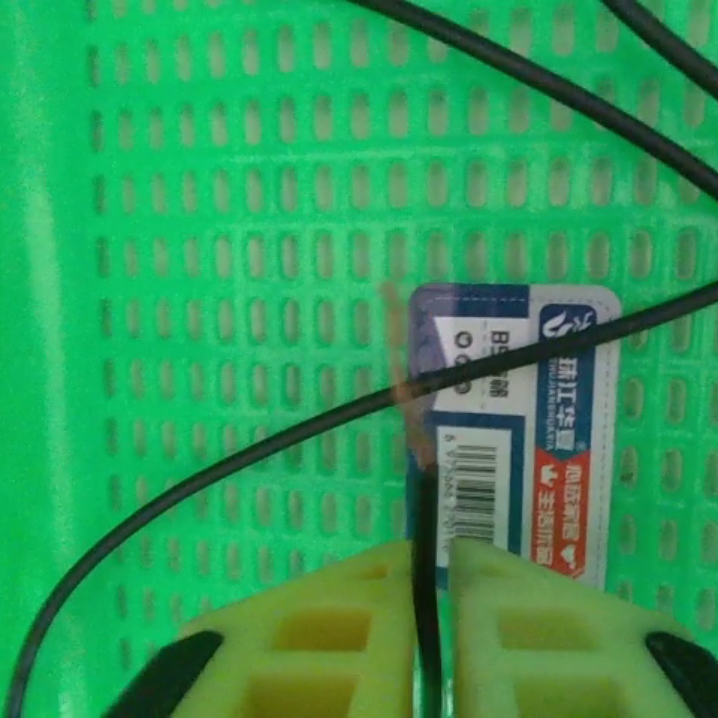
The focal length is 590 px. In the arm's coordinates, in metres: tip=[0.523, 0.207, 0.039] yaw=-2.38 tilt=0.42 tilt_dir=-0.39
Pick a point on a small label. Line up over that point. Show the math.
Small label: pixel (524, 434)
Going straight down, the gripper lands at: (444, 544)
Gap right in the picture ≈ 0.014 m
Gap up in the picture ≈ 0.020 m
Picture right, in the arm's axes = (cos(yaw), sin(yaw)) = (cos(-2.38), sin(-2.38)) = (-0.724, -0.690)
Picture up, in the arm's axes = (-sin(yaw), cos(yaw)) = (0.690, -0.724)
Move = gap right × picture right + gap up × picture up = 0.014 × (-0.724, -0.690) + 0.020 × (0.690, -0.724) = (0.004, -0.024) m
New position = tip + move = (0.523, 0.207) + (0.004, -0.024) = (0.527, 0.183) m
Length of the move = √(0.004² + (-0.024)²) = 0.024 m
Lined up before moving (within 0.02 m)? 0.024 ≥ 0.02, so no
